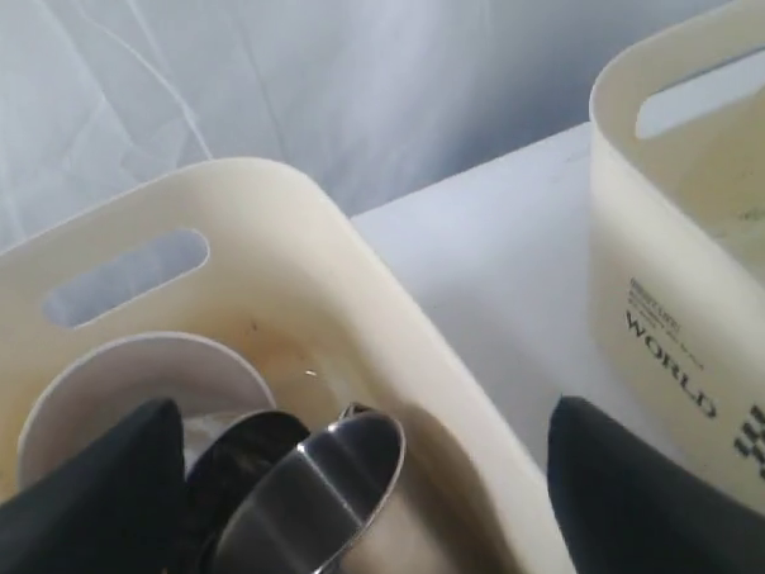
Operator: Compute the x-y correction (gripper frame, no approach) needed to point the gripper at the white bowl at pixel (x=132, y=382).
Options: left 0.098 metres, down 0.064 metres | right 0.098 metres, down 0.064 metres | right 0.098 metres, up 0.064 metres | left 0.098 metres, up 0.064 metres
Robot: left 0.098 metres, down 0.064 metres
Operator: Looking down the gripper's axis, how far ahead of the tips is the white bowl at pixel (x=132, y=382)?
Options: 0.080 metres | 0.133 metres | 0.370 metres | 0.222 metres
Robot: 0.133 metres
